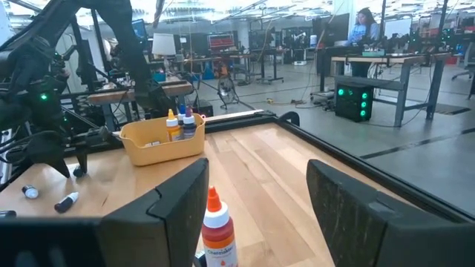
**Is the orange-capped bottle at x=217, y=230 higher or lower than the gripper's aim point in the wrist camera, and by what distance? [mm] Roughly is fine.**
down: 121

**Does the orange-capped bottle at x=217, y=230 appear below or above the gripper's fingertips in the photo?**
below

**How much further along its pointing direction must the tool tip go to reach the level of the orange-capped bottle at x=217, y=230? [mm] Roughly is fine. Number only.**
94

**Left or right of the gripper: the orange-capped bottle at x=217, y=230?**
left

